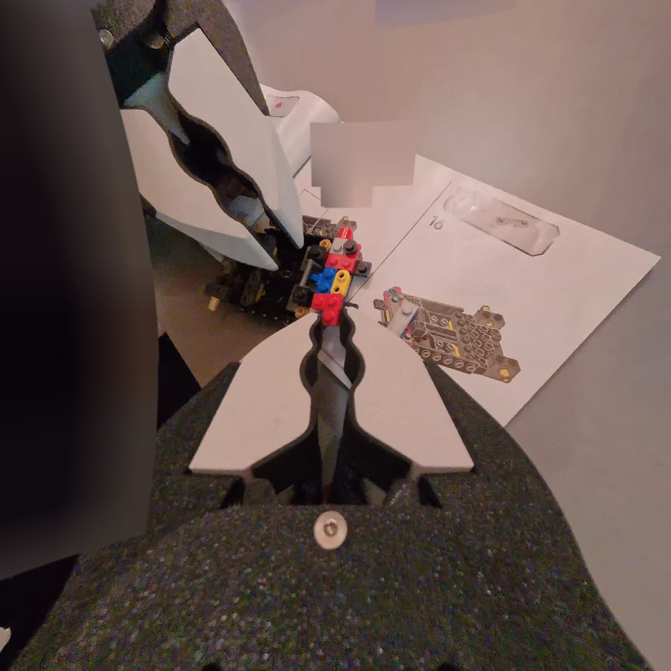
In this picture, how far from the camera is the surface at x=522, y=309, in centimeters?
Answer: Around 13.0 centimeters.
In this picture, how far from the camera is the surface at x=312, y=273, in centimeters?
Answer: That's 15.6 centimeters.
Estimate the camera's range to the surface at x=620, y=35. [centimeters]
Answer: Somewhere near 14.4 centimeters.
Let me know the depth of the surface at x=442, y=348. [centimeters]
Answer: Depth: 13.7 centimeters.
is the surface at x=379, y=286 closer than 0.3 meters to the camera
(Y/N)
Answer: Y
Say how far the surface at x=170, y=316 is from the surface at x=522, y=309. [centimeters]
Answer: Around 22.1 centimeters, point to point.
